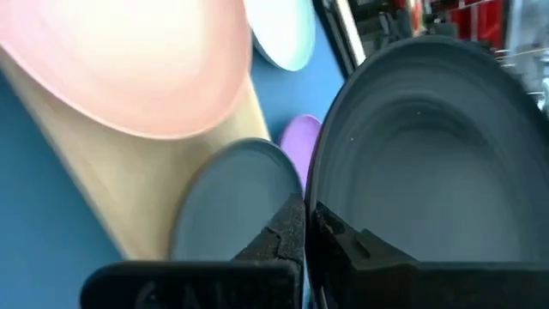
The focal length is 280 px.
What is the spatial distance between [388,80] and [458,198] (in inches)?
3.16

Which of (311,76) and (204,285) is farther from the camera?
(311,76)

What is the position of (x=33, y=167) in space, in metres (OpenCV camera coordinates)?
(-0.163, 0.008, 0.185)

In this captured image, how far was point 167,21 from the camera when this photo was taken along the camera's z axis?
0.734 ft

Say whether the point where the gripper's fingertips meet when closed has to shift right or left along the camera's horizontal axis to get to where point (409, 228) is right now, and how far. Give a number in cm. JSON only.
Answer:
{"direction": "right", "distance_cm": 5.9}

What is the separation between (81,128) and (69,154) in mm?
18

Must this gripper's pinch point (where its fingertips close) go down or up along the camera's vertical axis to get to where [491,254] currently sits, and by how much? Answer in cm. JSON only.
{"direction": "down", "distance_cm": 3.7}

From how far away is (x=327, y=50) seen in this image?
57.5cm

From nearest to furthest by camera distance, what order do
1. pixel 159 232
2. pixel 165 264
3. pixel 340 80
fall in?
1. pixel 165 264
2. pixel 159 232
3. pixel 340 80

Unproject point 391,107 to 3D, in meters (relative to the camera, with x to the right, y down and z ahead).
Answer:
(0.063, -0.026, 0.152)

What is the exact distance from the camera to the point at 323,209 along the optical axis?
0.292 ft

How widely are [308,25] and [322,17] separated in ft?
0.32

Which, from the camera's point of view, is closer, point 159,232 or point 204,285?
point 204,285

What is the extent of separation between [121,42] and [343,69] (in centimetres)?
52.8

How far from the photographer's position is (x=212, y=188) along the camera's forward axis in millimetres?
251

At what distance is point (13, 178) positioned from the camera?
176mm

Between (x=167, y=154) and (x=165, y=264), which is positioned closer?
(x=165, y=264)

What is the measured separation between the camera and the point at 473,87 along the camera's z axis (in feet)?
0.54

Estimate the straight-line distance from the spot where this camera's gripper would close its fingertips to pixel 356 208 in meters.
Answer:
0.04

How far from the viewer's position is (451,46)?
154mm

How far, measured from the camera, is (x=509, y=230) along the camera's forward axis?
0.16 meters

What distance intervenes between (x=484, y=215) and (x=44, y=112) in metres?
0.26

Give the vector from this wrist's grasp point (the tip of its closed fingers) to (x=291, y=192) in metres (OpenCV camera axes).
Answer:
(0.007, 0.026, 0.233)

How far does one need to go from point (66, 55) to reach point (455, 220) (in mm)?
248

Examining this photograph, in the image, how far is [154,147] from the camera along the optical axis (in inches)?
8.45

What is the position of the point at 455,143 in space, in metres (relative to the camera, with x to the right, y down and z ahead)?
(0.107, -0.007, 0.166)

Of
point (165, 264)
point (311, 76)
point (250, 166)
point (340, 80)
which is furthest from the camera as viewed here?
point (340, 80)
